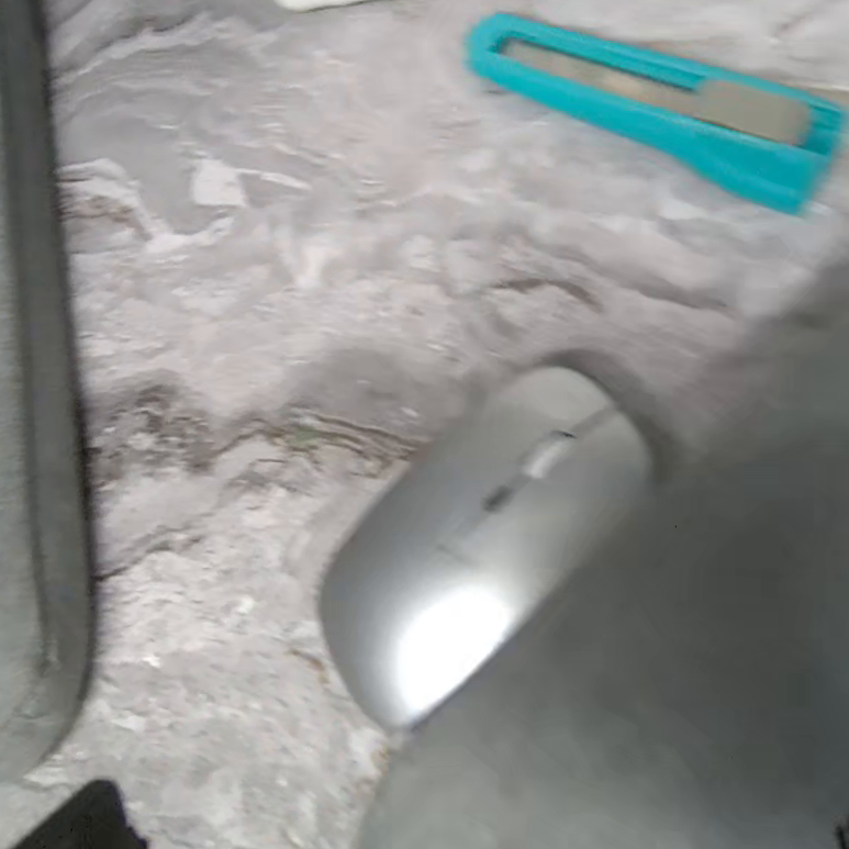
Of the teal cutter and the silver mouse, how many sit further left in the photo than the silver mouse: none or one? none
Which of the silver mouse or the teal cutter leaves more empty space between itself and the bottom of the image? the teal cutter
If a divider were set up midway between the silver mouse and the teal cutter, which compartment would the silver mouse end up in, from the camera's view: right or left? left
